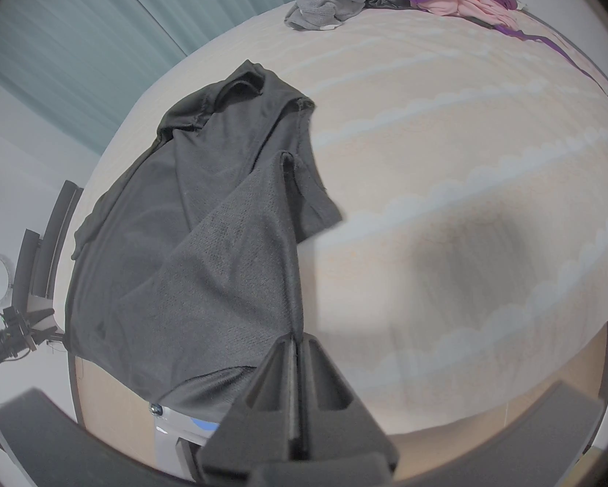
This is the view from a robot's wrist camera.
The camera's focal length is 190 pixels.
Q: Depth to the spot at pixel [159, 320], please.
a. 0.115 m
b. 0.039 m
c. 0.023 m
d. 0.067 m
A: a. 0.115 m
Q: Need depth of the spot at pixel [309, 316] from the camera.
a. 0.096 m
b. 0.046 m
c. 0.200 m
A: a. 0.096 m
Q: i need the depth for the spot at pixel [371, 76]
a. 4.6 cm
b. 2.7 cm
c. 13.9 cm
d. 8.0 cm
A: c. 13.9 cm
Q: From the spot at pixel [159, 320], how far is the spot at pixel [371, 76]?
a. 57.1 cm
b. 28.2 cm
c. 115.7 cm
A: b. 28.2 cm
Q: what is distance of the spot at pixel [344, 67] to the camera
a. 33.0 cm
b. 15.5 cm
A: b. 15.5 cm
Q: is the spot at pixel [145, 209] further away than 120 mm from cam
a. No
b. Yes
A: b. Yes
